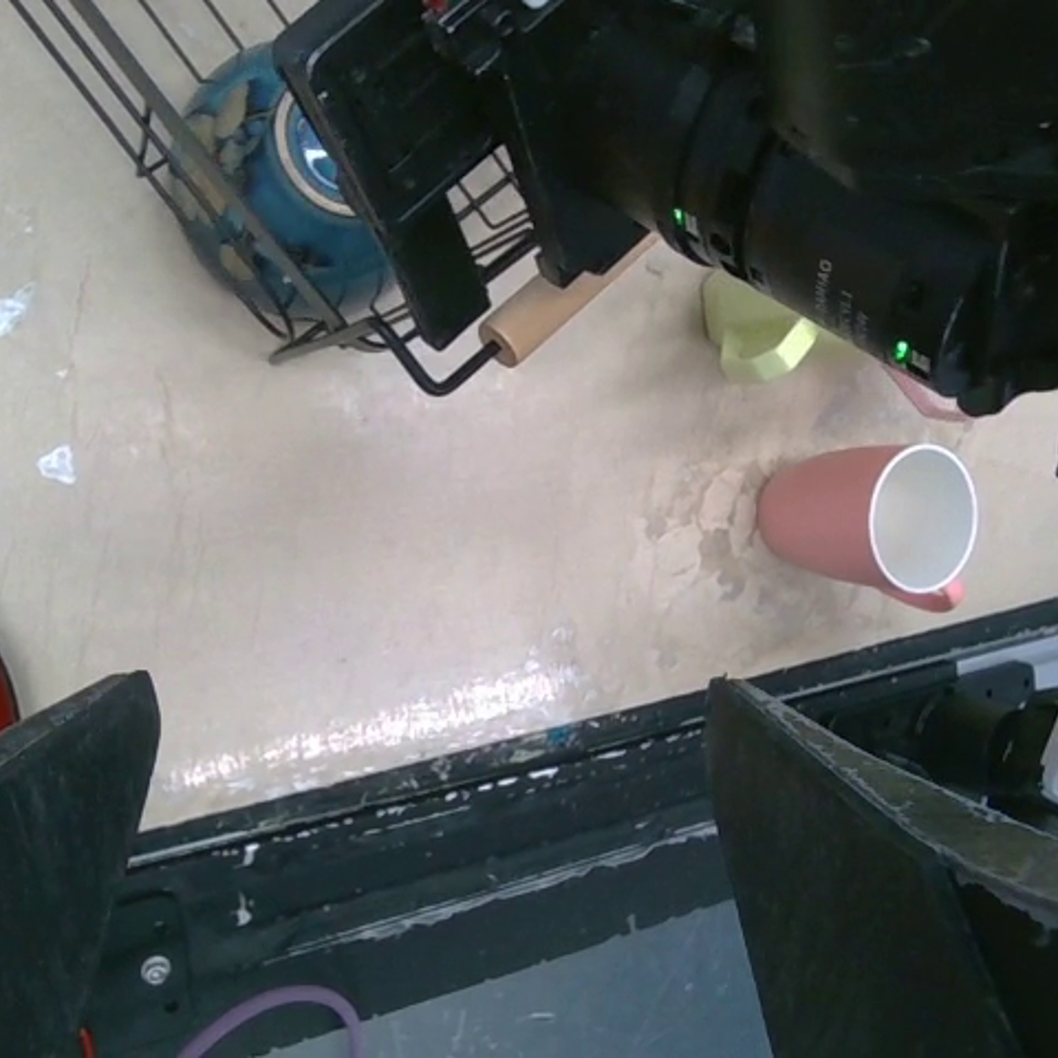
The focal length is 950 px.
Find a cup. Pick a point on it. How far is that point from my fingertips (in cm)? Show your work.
Where the fingertips would meet: pixel (428, 691), depth ~ 14.8 cm
Cup: pixel (869, 508), depth ~ 50.2 cm
Ahead = object depth - fingertip depth = 50.2 - 14.8 = 35.4 cm
Right of the fingertips ~ 21.6 cm
Down from the fingertips ~ -3.8 cm
Total distance = sqrt(ahead**2 + right**2 + down**2) = sqrt(35.4**2 + 21.6**2 + (-3.8)**2) = 41.6 cm
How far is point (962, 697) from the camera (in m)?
0.647
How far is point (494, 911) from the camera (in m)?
0.530
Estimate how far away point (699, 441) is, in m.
0.579
